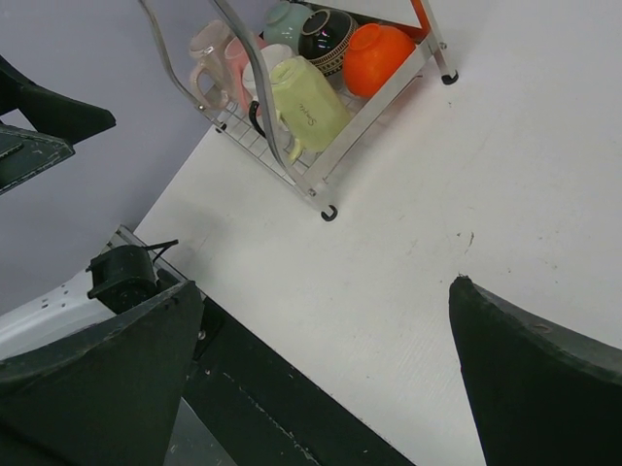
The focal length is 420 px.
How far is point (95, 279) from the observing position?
56.5cm

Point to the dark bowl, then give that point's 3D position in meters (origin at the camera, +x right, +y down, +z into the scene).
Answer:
(328,33), at (0.028, -0.302, 0.633)

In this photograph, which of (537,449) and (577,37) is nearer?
(537,449)

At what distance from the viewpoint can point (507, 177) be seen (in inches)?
18.93

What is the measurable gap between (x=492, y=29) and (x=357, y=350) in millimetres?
497

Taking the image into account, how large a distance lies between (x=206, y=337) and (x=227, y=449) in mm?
159

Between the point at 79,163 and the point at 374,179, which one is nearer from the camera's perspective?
the point at 374,179

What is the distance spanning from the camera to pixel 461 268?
0.459m

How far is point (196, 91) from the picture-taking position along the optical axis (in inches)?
27.73

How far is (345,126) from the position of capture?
0.566 m

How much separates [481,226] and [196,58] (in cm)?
52.5

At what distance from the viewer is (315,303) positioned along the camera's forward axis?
1.764 feet

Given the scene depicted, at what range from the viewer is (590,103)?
46.9 centimetres

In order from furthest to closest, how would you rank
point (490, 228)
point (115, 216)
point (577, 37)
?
point (115, 216) → point (577, 37) → point (490, 228)

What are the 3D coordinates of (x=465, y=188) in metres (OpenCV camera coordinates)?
(0.188, -0.054, 0.503)

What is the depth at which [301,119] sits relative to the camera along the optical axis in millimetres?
539

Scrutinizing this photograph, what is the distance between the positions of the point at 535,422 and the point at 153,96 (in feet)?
2.915

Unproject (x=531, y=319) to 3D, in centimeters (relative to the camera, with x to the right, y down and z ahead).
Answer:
(5.5, 2.2, 10.1)
